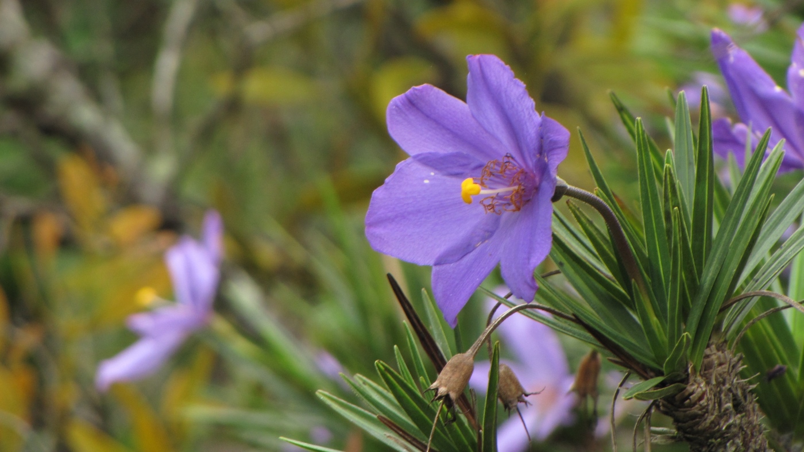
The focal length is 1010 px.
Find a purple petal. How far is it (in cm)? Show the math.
Location: (427, 215)
Edges: (366, 215), (498, 216)
Span in the image = sqrt((498 - 366)^2 + (216 - 215)^2) = 132 px
Physical span ≈ 3.6 cm
Depth = focal length * physical span / span in the image = 1010 * 3.6 / 132 = 27.5 cm
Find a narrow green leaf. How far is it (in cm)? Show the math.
Location: (725, 252)
Edges: (694, 361), (769, 130)
Span in the image = sqrt((769 - 694)^2 + (361 - 130)^2) = 243 px
Physical span ≈ 6.2 cm
Depth = focal length * physical span / span in the image = 1010 * 6.2 / 243 = 25.8 cm
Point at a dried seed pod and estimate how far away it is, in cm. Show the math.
Location: (453, 378)
Edges: (439, 400), (470, 354)
Span in the image = sqrt((470 - 439)^2 + (400 - 354)^2) = 55 px
Physical span ≈ 1.4 cm
Depth = focal length * physical span / span in the image = 1010 * 1.4 / 55 = 25.7 cm
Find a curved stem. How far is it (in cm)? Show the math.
Location: (609, 223)
Edges: (560, 178), (646, 293)
Span in the image = sqrt((646 - 560)^2 + (293 - 178)^2) = 144 px
Physical span ≈ 3.6 cm
Depth = focal length * physical span / span in the image = 1010 * 3.6 / 144 = 25.2 cm
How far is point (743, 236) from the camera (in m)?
0.258
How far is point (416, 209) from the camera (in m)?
0.279
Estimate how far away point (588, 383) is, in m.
0.299
